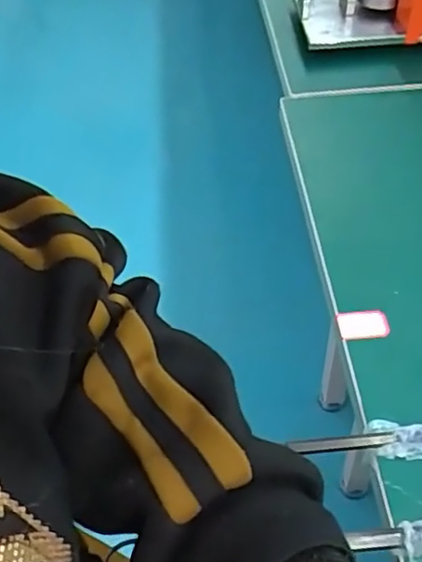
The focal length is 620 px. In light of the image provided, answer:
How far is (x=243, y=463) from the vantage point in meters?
0.240

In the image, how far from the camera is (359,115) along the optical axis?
66.3 cm

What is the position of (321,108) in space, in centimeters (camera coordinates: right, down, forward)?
(11.5, -17.8, 65.8)

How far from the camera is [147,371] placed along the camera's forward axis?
287 mm

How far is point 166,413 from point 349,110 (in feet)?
1.594

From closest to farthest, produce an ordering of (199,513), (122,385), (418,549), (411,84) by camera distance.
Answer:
1. (199,513)
2. (122,385)
3. (418,549)
4. (411,84)

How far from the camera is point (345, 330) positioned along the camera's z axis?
1.464 feet

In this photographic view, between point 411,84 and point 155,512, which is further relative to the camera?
point 411,84

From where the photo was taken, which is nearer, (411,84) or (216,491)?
(216,491)

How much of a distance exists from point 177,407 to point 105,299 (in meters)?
0.067

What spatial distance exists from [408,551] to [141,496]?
177 millimetres

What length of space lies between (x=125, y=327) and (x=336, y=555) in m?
0.136

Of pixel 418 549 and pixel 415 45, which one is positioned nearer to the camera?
pixel 418 549

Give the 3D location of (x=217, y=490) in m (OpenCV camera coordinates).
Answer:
(0.003, 0.080, 0.232)

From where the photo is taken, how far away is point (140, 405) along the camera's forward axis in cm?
27.9

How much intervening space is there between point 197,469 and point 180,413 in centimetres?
3.6

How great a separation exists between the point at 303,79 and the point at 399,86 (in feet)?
0.357

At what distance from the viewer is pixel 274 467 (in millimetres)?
249

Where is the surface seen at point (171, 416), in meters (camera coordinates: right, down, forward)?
(-0.018, 0.061, 0.271)

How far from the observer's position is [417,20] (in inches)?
27.49

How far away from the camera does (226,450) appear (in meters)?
0.243

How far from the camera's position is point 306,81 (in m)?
0.710

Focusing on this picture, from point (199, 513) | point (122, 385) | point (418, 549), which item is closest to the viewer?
point (199, 513)
